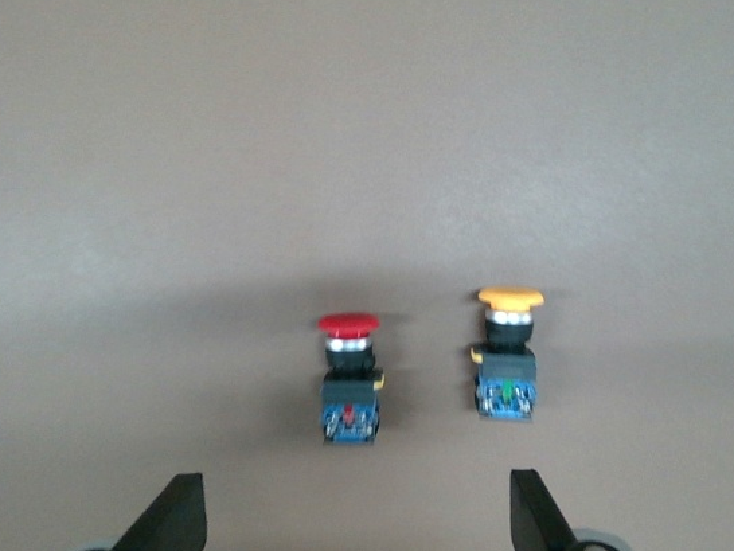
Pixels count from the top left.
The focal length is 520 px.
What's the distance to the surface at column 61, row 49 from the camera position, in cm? Around 35 centimeters.
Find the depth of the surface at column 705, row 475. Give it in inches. It's about 12 inches away.
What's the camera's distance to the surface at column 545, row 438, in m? 0.33 meters or so.
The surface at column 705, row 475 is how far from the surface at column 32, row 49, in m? About 0.52 meters, straight-line.
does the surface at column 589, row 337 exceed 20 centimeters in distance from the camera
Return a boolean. True
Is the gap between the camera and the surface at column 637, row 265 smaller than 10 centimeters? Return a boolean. False
